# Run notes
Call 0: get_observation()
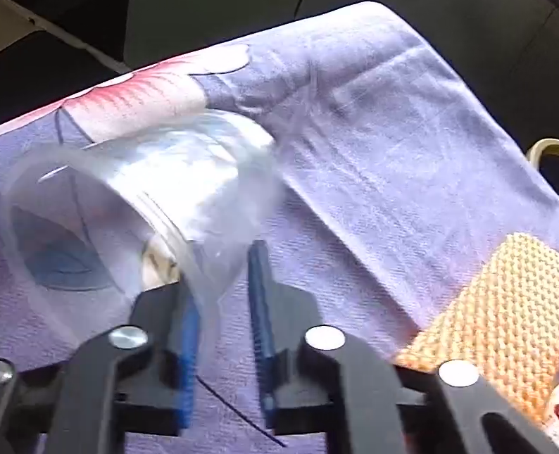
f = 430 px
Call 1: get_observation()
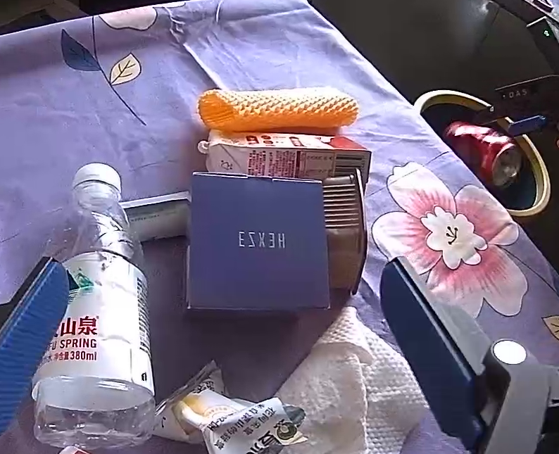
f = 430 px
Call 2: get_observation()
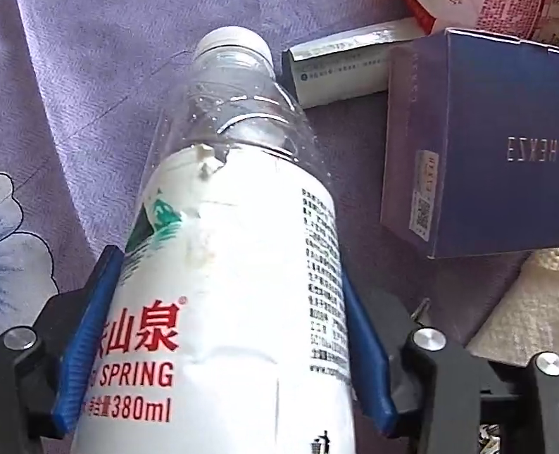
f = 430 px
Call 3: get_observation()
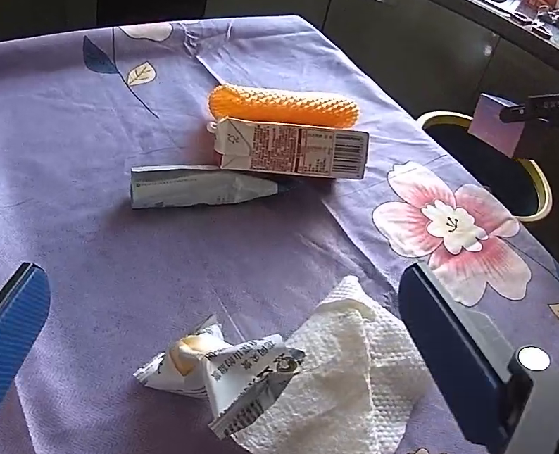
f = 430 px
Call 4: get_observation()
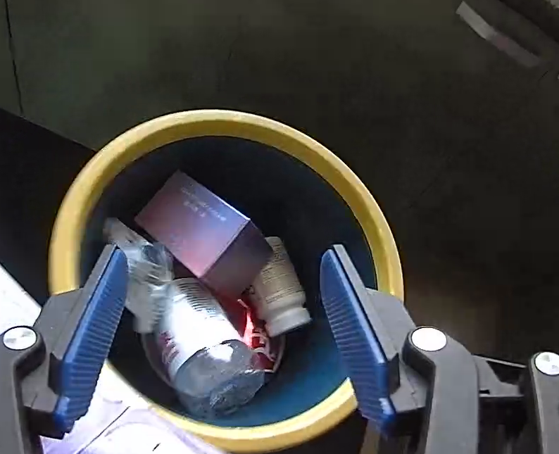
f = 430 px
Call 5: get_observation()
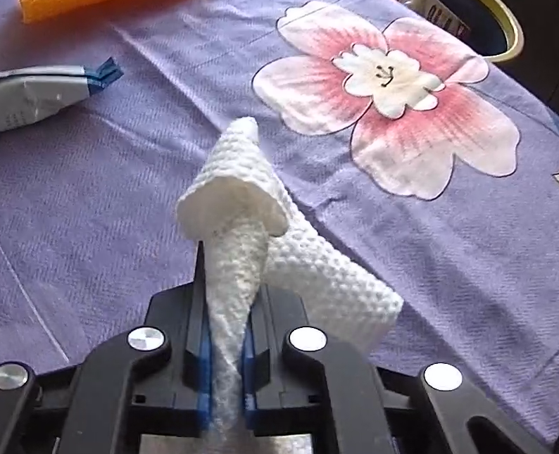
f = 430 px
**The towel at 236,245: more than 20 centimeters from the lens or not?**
No

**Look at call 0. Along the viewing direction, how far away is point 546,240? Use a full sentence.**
The z-distance from the camera to point 546,240 is 26.6 centimeters.

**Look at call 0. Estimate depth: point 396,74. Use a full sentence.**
By my estimate, point 396,74 is 27.6 centimeters from the camera.

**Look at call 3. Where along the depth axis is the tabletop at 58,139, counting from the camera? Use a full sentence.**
The depth of the tabletop at 58,139 is 31.9 centimeters.

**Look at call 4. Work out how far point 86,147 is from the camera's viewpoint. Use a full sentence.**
The camera sees point 86,147 at a depth of 89.1 centimeters.

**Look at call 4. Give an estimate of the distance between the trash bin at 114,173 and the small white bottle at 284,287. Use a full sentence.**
Going straight from the trash bin at 114,173 to the small white bottle at 284,287 covers 17.3 centimeters.

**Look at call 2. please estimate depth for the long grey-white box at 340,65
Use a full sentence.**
The camera sees the long grey-white box at 340,65 at a depth of 16.8 centimeters.

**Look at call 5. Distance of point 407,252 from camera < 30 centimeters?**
Yes

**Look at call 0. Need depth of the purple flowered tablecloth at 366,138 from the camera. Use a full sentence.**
Looking through the camera, the purple flowered tablecloth at 366,138 is about 24.4 centimeters away.

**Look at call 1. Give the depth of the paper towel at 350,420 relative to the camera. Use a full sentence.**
Measured from the camera, the paper towel at 350,420 is 22.4 centimeters away.

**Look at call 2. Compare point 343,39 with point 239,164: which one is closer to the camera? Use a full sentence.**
Between point 343,39 and point 239,164, the one closer to the camera is point 239,164.

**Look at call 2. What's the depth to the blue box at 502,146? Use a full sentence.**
From the lens, the blue box at 502,146 is about 13.3 centimeters away.

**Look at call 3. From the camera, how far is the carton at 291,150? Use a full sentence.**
Seen from the camera, the carton at 291,150 lies at a depth of 31.1 centimeters.

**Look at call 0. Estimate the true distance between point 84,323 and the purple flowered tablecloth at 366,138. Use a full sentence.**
The straight-line distance between point 84,323 and the purple flowered tablecloth at 366,138 is 17.9 centimeters.

